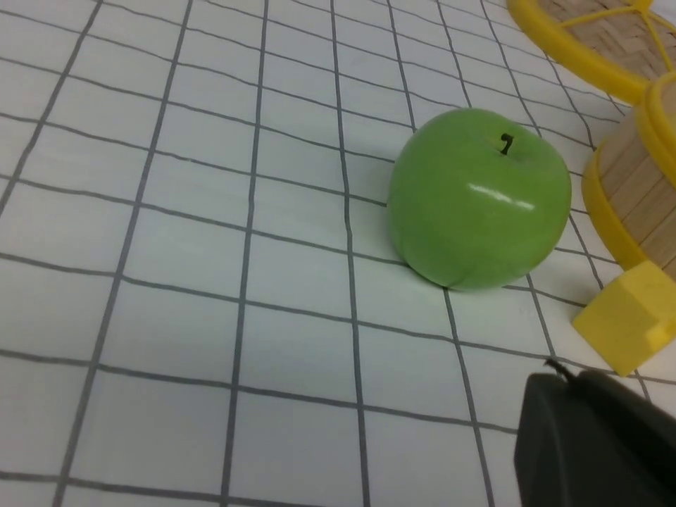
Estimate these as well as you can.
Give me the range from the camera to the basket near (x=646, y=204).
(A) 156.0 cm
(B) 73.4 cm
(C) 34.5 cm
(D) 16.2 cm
C

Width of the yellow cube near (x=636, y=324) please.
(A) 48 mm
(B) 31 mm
A

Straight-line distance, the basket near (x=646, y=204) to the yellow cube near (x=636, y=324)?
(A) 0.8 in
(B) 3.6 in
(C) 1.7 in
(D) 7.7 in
B

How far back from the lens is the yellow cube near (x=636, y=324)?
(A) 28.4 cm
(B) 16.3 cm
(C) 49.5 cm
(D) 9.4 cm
A

